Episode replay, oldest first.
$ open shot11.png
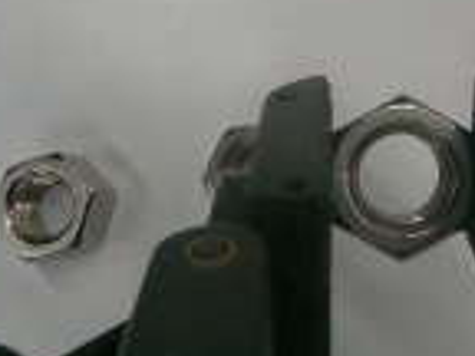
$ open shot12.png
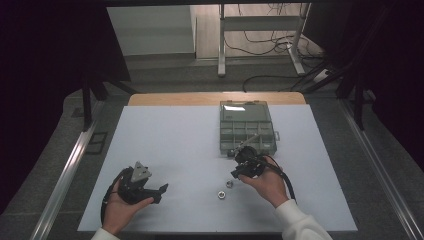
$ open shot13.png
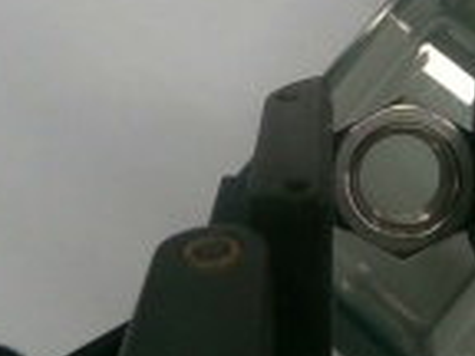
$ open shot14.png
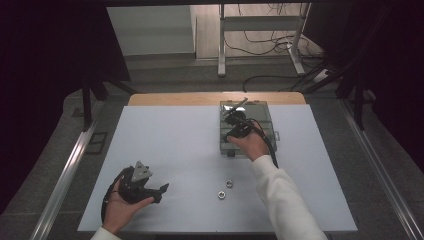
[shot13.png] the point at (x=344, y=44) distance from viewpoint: 0.176 m
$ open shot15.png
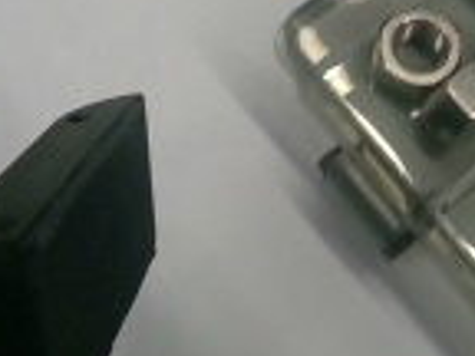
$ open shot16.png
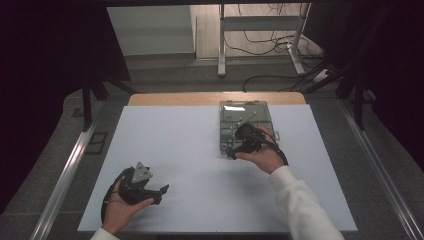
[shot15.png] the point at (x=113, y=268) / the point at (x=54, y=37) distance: 0.122 m
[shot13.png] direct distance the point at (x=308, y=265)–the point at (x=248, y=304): 0.014 m
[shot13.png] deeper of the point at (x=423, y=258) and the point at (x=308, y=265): The point at (x=423, y=258)
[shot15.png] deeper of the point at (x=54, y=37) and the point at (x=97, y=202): The point at (x=54, y=37)
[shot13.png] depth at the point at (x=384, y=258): 0.168 m
